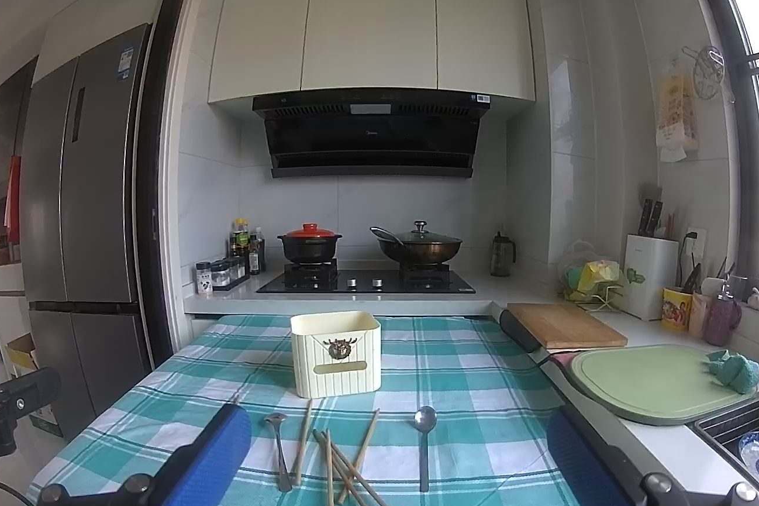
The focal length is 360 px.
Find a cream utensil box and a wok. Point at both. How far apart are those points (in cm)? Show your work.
Cream utensil box: pixel (337, 348), depth ≈ 62.3 cm
Wok: pixel (418, 247), depth ≈ 125.6 cm
Difference across the image ≈ 32.3 cm
Depth difference = 125.6 − 62.3 = 63.3 cm
Straight-line distance = √(difference across the image² + depth difference²) = √(32.3² + 63.3²) = 71.1 cm
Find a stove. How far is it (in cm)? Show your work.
Pixel: (302, 279)
Opposite edges: (278, 276), (461, 278)
Apparent size = √((461 − 278)² + (278 − 276)²) = 183 px
Physical size ≈ 73.1 cm
Distance = focal length × physical size / apparent size = 360 × 73.1 / 183 = 143.8 cm
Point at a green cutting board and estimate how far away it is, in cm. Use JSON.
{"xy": [659, 385], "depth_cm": 48.8}
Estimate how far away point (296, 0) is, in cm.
101.4
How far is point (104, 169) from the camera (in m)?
0.897
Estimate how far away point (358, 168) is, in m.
1.476
